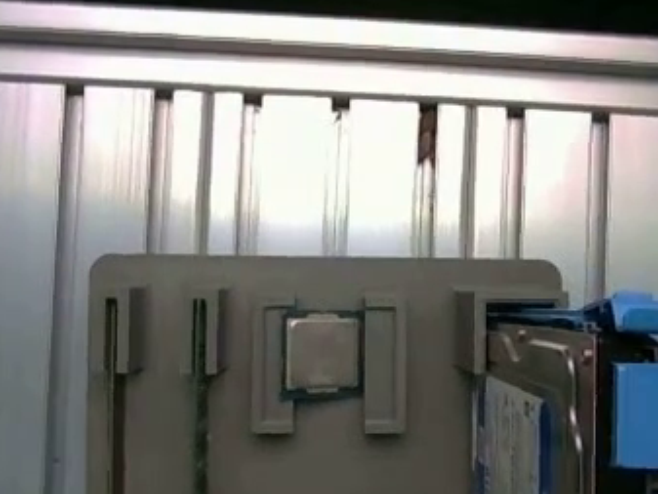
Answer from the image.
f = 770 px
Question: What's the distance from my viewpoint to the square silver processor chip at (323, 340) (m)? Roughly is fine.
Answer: about 0.33 meters

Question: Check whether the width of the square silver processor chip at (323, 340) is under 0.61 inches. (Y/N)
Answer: N

